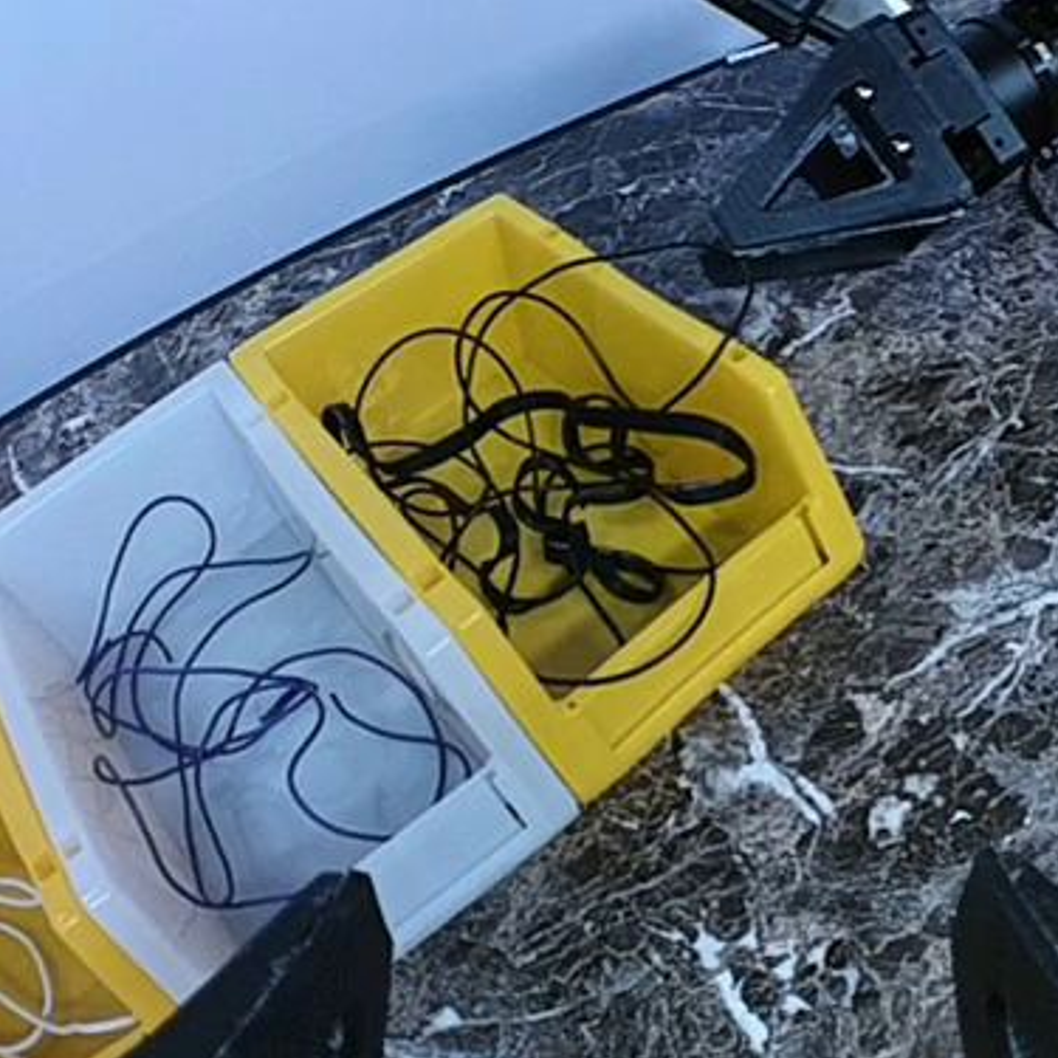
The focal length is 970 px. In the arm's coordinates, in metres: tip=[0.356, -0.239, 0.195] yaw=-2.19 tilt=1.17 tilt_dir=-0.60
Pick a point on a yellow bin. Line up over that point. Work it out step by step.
Yellow bin: at (782, 543)
Going straight down, the gripper lands at: (704, 1056)
Offset right in the picture ≈ 0.028 m
Offset up in the picture ≈ 0.143 m
Picture right, in the arm's axes = (cos(yaw), sin(yaw)) = (cos(-2.19), sin(-2.19)) = (-0.580, -0.814)
Picture up, in the arm's axes = (-sin(yaw), cos(yaw)) = (0.814, -0.580)
Move = offset right * picture right + offset up * picture up = 0.028 * (-0.580, -0.814) + 0.143 * (0.814, -0.580) = (0.100, -0.106) m
Goal = tip + move = (0.356, -0.239) + (0.100, -0.106) = (0.456, -0.345) m
Distance to move = sqrt(0.100^2 + (-0.106)^2) = 0.146 m
Lined up already (within 0.02 m)? 0.146 >= 0.02, so no
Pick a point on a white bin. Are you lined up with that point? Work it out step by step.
White bin: at (32, 571)
Going straight down, the gripper lands at: (704, 1056)
Offset right in the picture ≈ -0.218 m
Offset up in the picture ≈ 0.126 m
Picture right, in the arm's axes = (cos(yaw), sin(yaw)) = (cos(-2.19), sin(-2.19)) = (-0.580, -0.814)
Picture up, in the arm's axes = (-sin(yaw), cos(yaw)) = (0.814, -0.580)
Move = offset right * picture right + offset up * picture up = -0.218 * (-0.580, -0.814) + 0.126 * (0.814, -0.580) = (0.229, 0.104) m
Goal = tip + move = (0.356, -0.239) + (0.229, 0.104) = (0.585, -0.135) m
Distance to move = sqrt(0.229^2 + 0.104^2) = 0.252 m
Lined up (within 0.02 m)? 0.252 >= 0.02, so no
